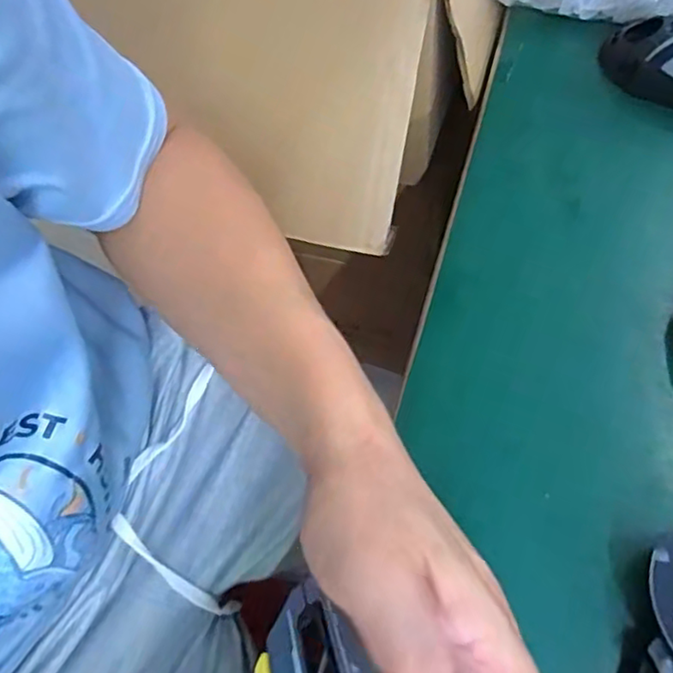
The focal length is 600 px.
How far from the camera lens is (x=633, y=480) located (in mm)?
298

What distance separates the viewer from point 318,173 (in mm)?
408

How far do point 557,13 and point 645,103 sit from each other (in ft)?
0.33

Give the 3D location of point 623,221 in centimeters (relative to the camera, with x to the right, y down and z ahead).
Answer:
(18.0, -7.3, 35.9)

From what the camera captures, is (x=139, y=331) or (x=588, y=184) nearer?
(x=588, y=184)

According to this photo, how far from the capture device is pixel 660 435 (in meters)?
0.30

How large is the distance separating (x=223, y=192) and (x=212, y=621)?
0.29m

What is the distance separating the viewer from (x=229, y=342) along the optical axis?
308mm

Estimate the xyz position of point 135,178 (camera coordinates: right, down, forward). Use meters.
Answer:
(-0.102, -0.083, 0.312)

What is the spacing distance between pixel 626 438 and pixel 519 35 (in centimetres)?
31.6

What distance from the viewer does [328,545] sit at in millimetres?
211

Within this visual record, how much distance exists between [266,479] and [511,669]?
0.24m

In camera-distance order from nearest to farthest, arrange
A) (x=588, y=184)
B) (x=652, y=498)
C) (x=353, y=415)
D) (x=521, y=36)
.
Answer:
(x=353, y=415), (x=652, y=498), (x=588, y=184), (x=521, y=36)

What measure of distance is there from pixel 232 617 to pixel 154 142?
1.122ft

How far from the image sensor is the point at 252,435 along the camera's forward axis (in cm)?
43.6

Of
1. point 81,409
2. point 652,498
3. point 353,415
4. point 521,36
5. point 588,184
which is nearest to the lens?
point 353,415

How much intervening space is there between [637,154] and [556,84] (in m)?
0.09

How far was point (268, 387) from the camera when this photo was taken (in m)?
0.29

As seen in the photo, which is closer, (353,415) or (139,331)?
(353,415)

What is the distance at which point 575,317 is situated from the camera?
13.32 inches

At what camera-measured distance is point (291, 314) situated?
29.0 cm

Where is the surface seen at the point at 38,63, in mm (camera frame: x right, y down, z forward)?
(-119, -111, 241)

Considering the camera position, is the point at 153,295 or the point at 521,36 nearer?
the point at 153,295
